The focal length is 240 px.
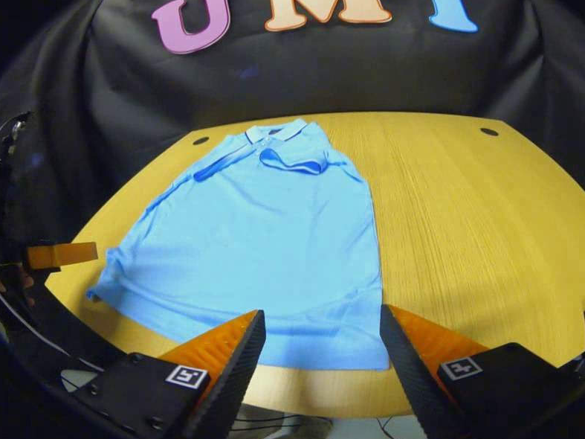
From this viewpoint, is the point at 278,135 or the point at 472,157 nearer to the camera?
the point at 472,157

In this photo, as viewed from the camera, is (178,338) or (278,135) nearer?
(178,338)

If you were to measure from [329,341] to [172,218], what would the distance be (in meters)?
0.319

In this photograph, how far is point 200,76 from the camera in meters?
0.596

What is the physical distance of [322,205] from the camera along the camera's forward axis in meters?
0.332

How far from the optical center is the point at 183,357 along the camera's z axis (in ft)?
0.287

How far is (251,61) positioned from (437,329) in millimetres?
783

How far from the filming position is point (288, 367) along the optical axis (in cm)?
17.3

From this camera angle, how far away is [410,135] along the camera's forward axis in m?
0.475

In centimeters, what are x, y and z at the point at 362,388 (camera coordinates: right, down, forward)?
(5.2, 16.1, 14.4)

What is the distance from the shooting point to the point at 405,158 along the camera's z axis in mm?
397

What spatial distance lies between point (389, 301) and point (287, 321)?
9.9cm

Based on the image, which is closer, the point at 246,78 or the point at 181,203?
the point at 181,203

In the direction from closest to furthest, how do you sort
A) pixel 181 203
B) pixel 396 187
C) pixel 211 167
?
pixel 396 187, pixel 181 203, pixel 211 167

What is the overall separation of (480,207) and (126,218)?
631 millimetres

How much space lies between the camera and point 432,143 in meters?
0.430

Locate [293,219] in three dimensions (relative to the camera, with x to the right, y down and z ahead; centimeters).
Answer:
(0.2, 0.0, 32.1)

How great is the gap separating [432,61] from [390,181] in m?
0.529

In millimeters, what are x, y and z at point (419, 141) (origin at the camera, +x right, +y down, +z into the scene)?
(276, -195, 445)

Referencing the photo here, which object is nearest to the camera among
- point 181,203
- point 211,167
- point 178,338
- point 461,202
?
point 178,338

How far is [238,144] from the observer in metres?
0.537

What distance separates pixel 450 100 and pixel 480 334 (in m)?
0.750

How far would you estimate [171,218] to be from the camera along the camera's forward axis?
1.201 ft
